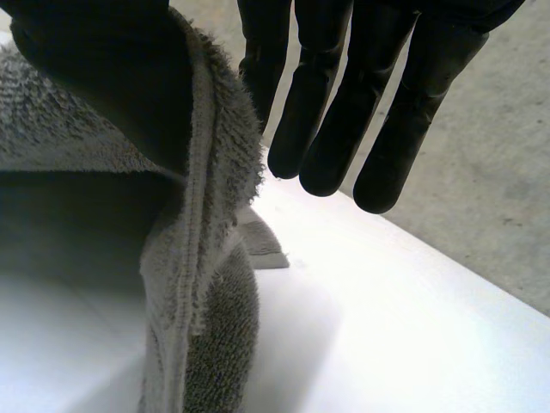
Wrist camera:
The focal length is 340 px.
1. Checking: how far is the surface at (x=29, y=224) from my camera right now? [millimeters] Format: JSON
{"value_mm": 232}
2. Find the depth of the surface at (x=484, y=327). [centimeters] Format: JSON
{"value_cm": 41.6}
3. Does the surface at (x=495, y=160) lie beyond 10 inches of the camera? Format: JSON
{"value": true}
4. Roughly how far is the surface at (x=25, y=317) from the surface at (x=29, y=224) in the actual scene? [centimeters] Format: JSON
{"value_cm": 7.8}
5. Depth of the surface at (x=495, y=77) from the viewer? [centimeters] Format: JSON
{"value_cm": 53.9}
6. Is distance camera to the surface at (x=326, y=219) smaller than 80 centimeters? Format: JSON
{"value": true}
